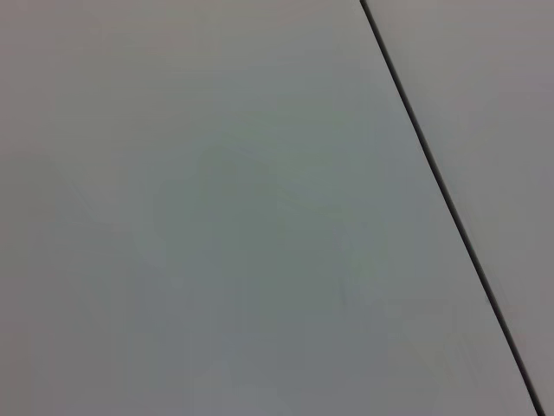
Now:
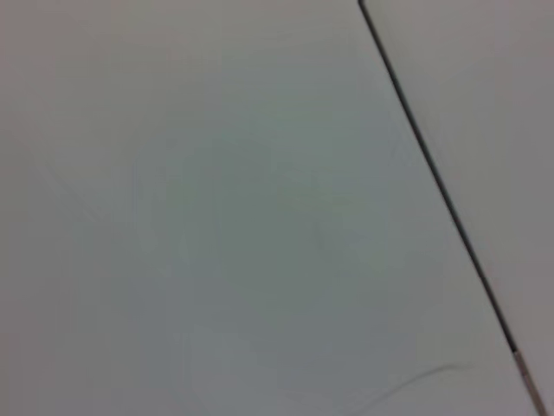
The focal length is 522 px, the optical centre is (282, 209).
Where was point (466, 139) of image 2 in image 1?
[496, 201]
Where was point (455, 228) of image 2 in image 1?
[484, 291]
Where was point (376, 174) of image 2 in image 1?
[405, 233]
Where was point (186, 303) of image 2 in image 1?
[215, 354]
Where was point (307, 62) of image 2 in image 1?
[339, 122]
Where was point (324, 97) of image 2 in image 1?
[355, 156]
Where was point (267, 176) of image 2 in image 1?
[298, 231]
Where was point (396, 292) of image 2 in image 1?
[423, 353]
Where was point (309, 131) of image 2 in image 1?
[339, 188]
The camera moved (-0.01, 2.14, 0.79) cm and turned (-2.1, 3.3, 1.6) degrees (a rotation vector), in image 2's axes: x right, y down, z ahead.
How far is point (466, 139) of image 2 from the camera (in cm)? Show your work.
Same point in image 1: (496, 201)
Lens distortion: small
With the camera's turn undone = (496, 201) rotated by (2.1, -3.3, -1.6) degrees = (461, 177)
Disparity in y = 177 - 139 = 38 px
Pixels from centre = 177 - 209 = -32 px
Depth = (focal length * move down - pixels from centre * move ahead) / disparity = (522 * 2.14 - (-32) * 0.79) / 38 = (1117.08 - (-25.28)) / 38 = 1142.36 / 38 = 30.1 cm
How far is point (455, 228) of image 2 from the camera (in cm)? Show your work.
Same point in image 1: (484, 291)
Lens distortion: small
With the camera's turn undone = (484, 291) rotated by (2.1, -3.3, -1.6) degrees = (451, 265)
Disparity in y = 265 - 228 = 37 px
Pixels from centre = 265 - 209 = 56 px
Depth = (focal length * move down - pixels from centre * move ahead) / disparity = (522 * 2.14 - 56 * 0.79) / 37 = (1117.08 - 44.24) / 37 = 1072.84 / 37 = 29.0 cm
